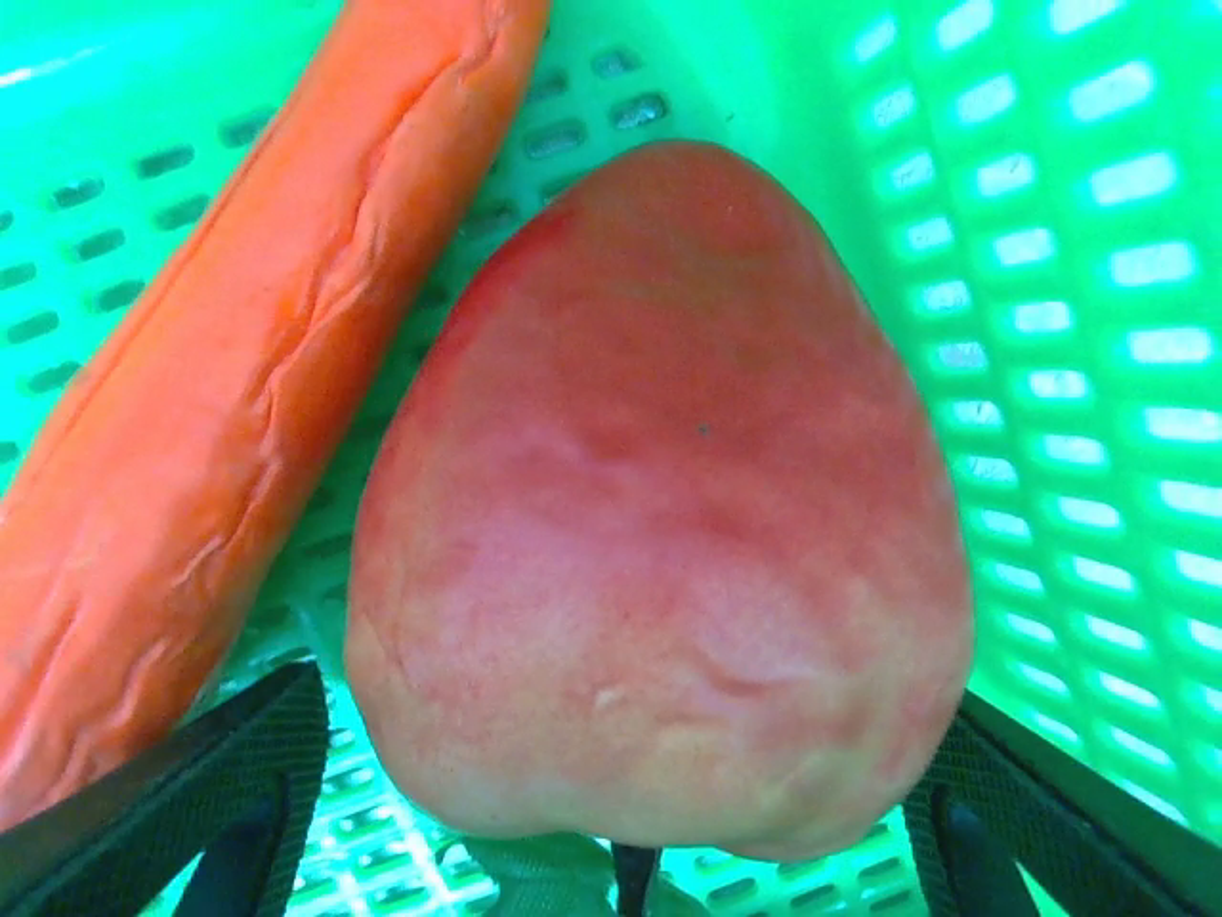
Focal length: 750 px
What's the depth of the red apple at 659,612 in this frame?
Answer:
It's 2.6 inches away.
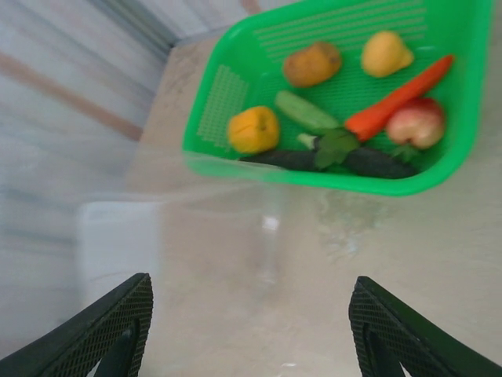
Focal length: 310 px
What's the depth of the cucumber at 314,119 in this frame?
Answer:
It's 17.0 inches away.
